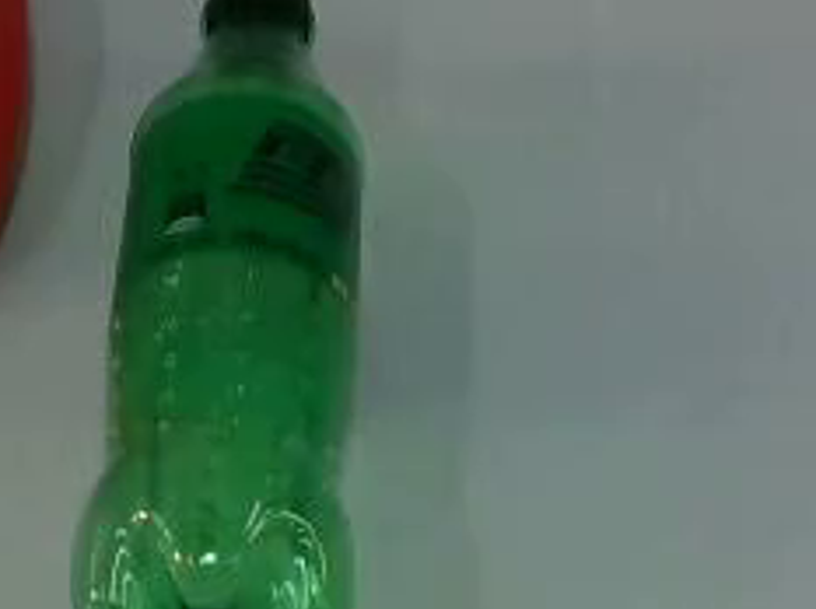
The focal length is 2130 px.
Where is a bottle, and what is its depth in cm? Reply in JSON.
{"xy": [215, 537], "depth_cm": 45.4}
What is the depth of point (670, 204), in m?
0.59
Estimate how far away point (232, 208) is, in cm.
50.6
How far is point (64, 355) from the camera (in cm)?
56.5
